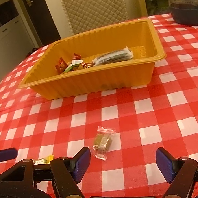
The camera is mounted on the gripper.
i need the depth for the spot at pixel (191,158)
Reply in plain English.
Its depth is about 16.7 cm.
what is distance of the orange tray @ (101,81) to the camera
Reply in plain English.
Depth: 28.3 cm.
Distance of the spot at pixel (5,32) from the lens? Reply in plain English.
It's about 224.2 cm away.
Calculate the distance from the quilted chair @ (94,3) to the orange tray @ (101,81). Reply in plain English.
That's roughly 97.7 cm.
Of the two, the spot at pixel (35,101) and the quilted chair @ (94,3), which one is farther back? Reply in plain English.
the quilted chair @ (94,3)
